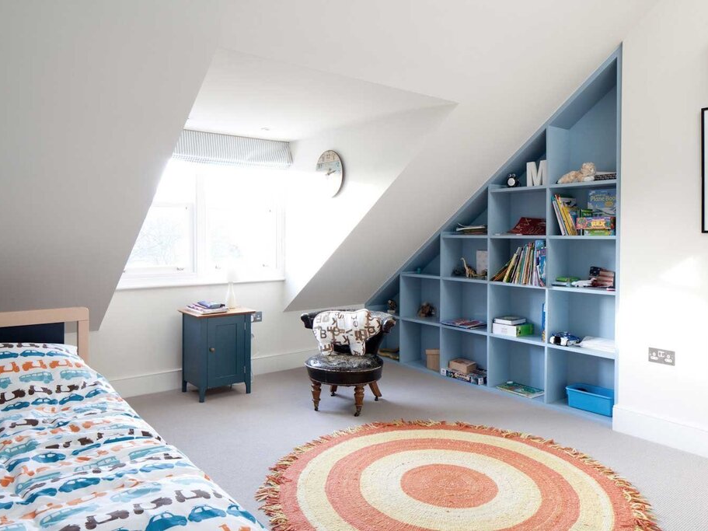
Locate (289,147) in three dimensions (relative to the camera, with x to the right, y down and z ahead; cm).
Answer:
(-57, -104, 506)

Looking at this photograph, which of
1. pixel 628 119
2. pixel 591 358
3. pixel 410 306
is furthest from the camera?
pixel 410 306

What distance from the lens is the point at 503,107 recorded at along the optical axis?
3671 mm

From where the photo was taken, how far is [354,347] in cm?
406

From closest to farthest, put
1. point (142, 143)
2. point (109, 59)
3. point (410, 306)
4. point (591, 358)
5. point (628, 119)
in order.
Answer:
point (109, 59), point (142, 143), point (628, 119), point (591, 358), point (410, 306)

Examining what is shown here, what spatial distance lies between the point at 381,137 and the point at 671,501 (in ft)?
9.10

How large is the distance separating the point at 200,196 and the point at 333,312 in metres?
1.56

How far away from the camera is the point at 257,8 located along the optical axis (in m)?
2.36

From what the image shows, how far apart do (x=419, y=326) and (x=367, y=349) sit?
1321mm

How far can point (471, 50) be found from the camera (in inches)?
120

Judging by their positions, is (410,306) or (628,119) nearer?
(628,119)

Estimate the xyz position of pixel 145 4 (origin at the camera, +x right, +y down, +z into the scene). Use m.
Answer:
(-0.79, -0.99, 2.17)

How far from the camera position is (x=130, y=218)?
3215 millimetres

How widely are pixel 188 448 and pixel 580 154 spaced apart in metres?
3.29

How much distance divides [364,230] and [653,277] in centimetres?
199

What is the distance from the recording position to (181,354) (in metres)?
4.58

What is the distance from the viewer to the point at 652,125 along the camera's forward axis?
3.36 m

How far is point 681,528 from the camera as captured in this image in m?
2.43

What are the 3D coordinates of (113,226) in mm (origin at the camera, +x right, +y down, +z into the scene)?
(-1353, -218, 3221)

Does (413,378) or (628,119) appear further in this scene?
(413,378)

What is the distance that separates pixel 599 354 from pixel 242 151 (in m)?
3.12

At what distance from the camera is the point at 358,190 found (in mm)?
4281

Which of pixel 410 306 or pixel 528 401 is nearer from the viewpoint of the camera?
pixel 528 401
